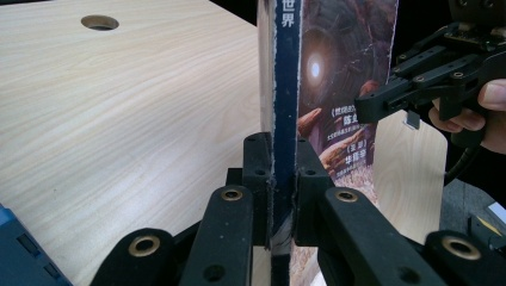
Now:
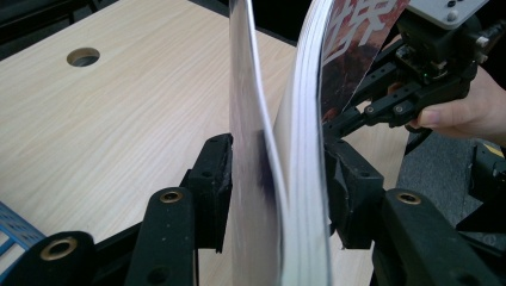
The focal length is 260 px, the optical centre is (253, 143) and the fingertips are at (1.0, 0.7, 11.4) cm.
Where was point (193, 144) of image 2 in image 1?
[210, 126]
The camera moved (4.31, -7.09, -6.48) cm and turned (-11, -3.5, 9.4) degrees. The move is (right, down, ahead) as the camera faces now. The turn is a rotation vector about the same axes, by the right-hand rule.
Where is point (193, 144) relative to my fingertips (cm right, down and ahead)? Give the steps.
In image 1: (210, 126)
Lens distortion: small
Corrected for the turn = (210, 126) rotated by (11, 3.5, -9.4) degrees = (219, 81)
Disparity in y = 81 - 144 = -63 px
Pixels from centre = 81 - 143 = -62 px
Depth = (focal length × move down - pixels from centre × move ahead) / disparity = (260 × (-7.09) - (-62) × (-6.48)) / (-63) = (-1843.4 - 401.76) / (-63) = -2245.16 / (-63) = 35.6 cm
Right of the camera = (x - centre x) × depth / focal length = (193 - 253) × 35.6 / 260 = -8.2 cm
Down from the camera = (y - centre y) × depth / focal length = (144 - 143) × 35.6 / 260 = 0.1 cm
From the fingertips = (right, down, depth) - fingertips = (-8.2, 0.1, 35.6) - (1.0, 0.7, 11.4) = (-9.2, -0.6, 24.2) cm
If I closed now, would that point be between the fingertips? no
